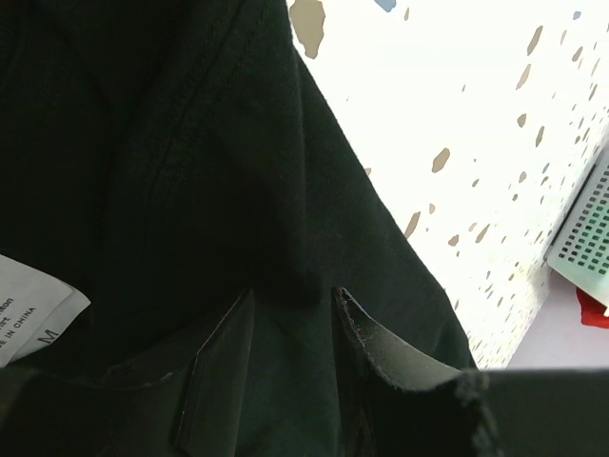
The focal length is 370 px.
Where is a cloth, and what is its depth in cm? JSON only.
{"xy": [185, 171], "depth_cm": 11.1}
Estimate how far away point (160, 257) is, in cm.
11.6
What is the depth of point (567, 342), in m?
0.802
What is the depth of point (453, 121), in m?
0.214
